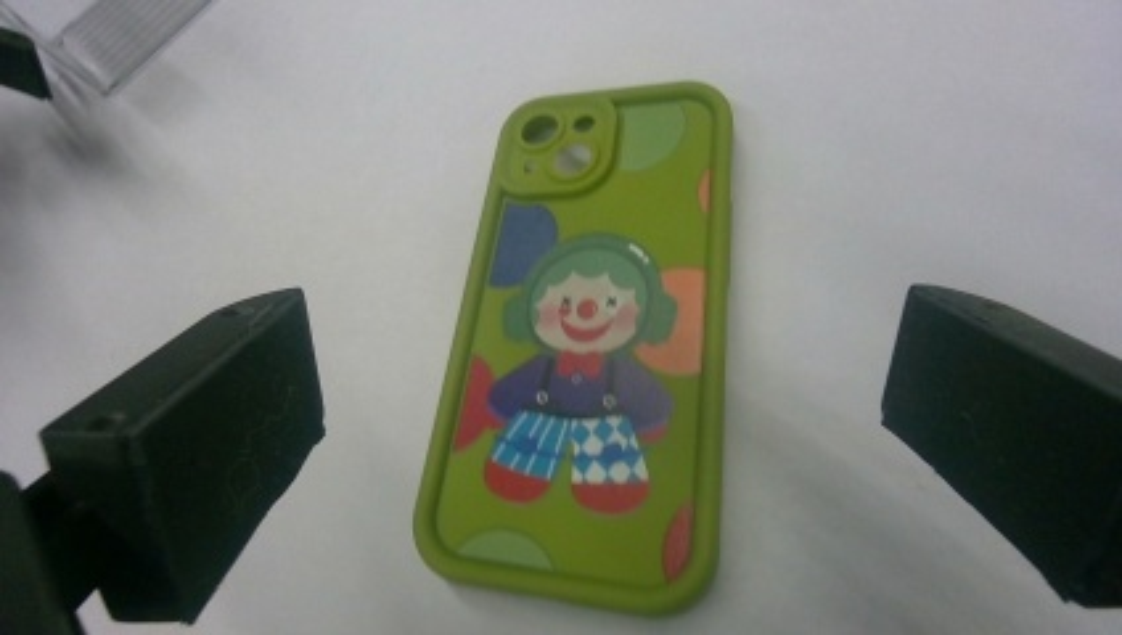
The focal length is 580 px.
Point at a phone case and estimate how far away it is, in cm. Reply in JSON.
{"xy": [570, 496], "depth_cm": 13.8}
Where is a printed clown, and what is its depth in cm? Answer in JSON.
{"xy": [583, 403], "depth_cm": 14.7}
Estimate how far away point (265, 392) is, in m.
0.075
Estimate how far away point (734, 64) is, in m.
0.192
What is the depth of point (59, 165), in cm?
29.4
